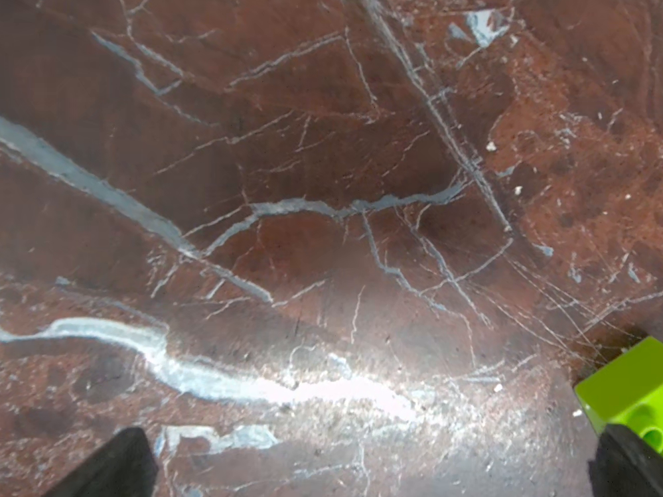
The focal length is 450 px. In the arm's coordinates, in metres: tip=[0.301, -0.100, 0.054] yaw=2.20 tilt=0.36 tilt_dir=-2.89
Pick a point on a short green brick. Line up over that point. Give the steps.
Short green brick: pixel (655, 408)
Spot straight below the gripper: (354, 351)
Offset right in the image ~ 0.089 m
Offset up in the image ~ -0.013 m
Image right, in the arm's axes = (cos(yaw), sin(yaw)) = (cos(2.20), sin(2.20)) = (-0.589, 0.808)
Image up, in the arm's axes = (-sin(yaw), cos(yaw)) = (-0.808, -0.589)
Move = offset right * image right + offset up * image up = 0.089 * (-0.589, 0.808) + (-0.013) * (-0.808, -0.589) = (-0.042, 0.080) m
Goal = tip + move = (0.301, -0.100) + (-0.042, 0.080) = (0.259, -0.020) m
Distance to move = sqrt((-0.042)**2 + 0.080**2) = 0.090 m
Lined up to begin with (within 0.02 m)? 0.090 >= 0.02, so no
